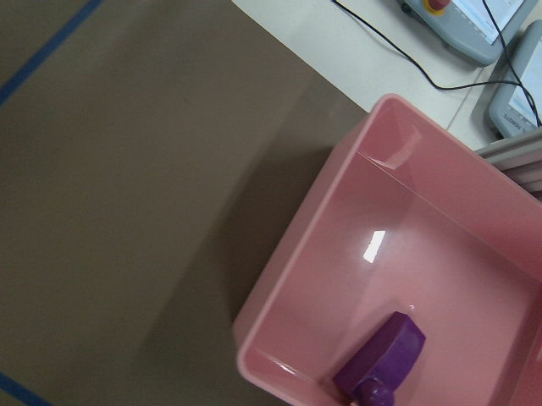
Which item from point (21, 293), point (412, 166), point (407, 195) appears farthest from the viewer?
point (407, 195)

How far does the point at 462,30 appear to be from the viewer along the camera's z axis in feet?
1.896

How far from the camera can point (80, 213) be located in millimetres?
339

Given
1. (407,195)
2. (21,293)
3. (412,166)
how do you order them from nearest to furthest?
(21,293)
(412,166)
(407,195)

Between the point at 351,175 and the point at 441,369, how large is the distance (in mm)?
219

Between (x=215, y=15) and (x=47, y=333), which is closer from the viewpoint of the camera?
(x=47, y=333)

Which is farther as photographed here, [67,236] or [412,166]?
[412,166]

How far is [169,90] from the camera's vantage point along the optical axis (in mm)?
374

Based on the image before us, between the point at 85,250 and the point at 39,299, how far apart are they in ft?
0.168

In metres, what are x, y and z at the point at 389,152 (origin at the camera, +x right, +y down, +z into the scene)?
(0.114, -0.051, 0.381)

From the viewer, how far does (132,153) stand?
1.171ft

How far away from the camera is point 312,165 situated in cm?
39.9

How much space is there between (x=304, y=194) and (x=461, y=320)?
0.708ft

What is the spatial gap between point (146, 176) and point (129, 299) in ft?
0.360

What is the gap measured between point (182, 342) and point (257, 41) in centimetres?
30.2

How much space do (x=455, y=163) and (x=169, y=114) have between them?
26.2cm

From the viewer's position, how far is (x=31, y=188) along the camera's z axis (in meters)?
0.332

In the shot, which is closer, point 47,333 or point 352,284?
point 47,333

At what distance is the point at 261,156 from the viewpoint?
1.270 ft

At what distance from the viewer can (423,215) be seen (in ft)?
1.377

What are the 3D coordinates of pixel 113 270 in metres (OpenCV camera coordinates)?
(-0.136, 0.056, 0.339)

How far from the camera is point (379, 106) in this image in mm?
307

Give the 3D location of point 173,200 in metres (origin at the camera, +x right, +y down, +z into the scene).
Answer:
(-0.090, -0.004, 0.360)
